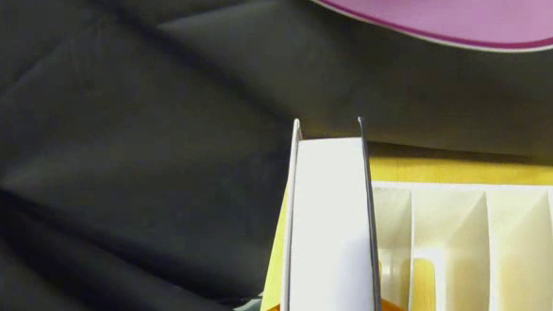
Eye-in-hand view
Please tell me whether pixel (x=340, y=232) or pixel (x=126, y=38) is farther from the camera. pixel (x=126, y=38)
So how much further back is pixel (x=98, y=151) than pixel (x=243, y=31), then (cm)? 9.6
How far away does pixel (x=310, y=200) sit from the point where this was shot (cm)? 11.9
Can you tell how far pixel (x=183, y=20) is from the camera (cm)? 25.8
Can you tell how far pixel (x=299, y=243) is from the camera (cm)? 10.6
